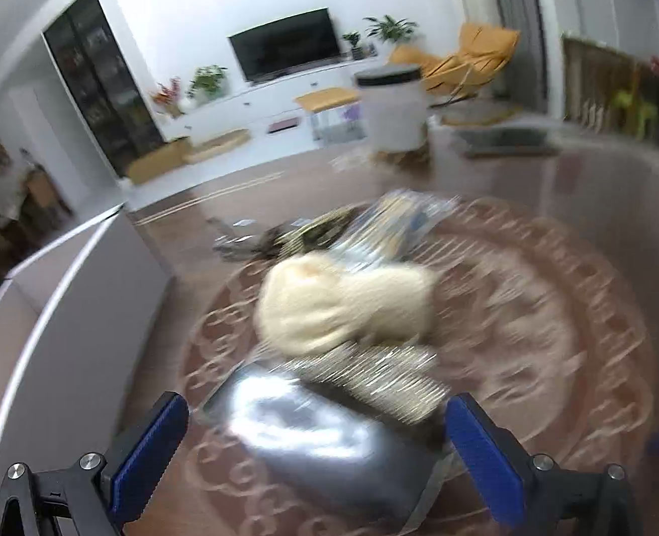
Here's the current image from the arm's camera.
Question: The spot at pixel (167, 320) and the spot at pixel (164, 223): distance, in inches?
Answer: 9.7 inches

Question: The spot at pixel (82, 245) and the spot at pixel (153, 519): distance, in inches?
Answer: 11.1 inches

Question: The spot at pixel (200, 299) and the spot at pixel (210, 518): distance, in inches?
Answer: 7.6 inches

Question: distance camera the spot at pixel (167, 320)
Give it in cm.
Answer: 26.4 centimeters

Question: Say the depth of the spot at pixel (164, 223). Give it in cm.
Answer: 44.5 centimeters

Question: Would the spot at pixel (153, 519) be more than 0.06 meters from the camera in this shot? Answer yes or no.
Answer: yes

